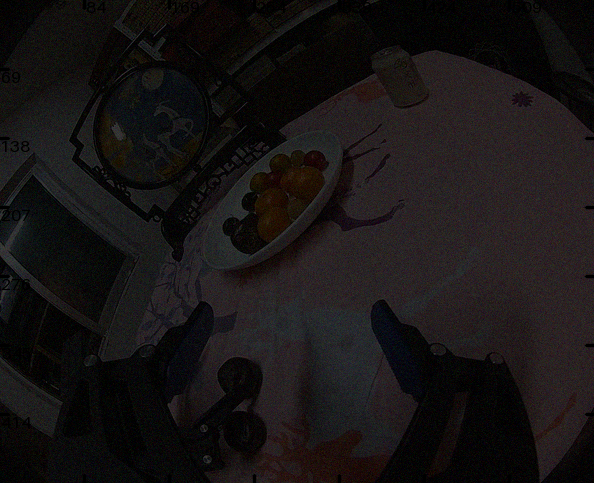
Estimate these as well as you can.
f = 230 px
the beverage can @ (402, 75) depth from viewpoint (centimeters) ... 22.6
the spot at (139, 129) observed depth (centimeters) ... 37.8
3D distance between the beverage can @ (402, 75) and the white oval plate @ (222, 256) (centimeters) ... 36.6
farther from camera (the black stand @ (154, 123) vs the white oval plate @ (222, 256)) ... black stand
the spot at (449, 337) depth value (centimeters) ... 10.5
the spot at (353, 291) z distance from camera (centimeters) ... 17.5
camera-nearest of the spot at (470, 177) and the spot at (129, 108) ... spot at (470, 177)
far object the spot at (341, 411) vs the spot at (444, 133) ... spot at (444, 133)
